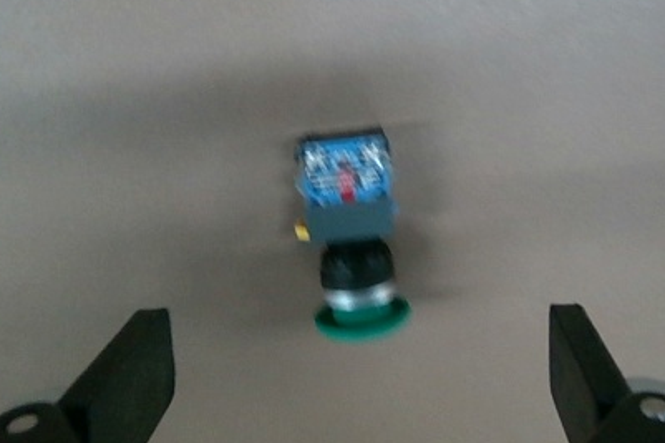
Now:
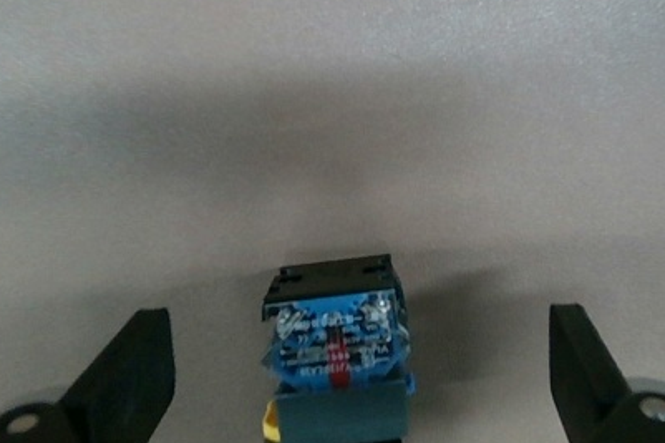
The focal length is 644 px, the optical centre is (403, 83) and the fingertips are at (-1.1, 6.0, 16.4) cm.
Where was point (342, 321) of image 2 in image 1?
[350, 159]
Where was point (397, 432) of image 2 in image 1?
[385, 233]
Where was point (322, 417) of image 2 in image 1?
[336, 223]
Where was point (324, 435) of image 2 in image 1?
[337, 234]
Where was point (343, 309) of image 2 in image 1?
[349, 151]
